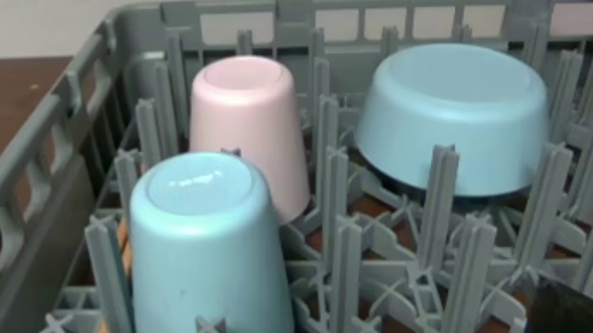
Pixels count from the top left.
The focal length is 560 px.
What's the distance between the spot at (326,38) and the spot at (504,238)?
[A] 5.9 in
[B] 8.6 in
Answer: B
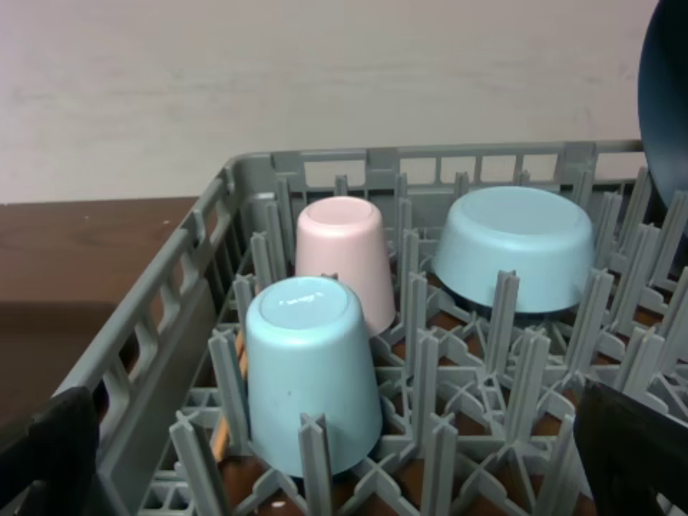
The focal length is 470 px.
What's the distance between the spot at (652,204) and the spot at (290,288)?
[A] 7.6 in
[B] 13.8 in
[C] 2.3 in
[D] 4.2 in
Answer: B
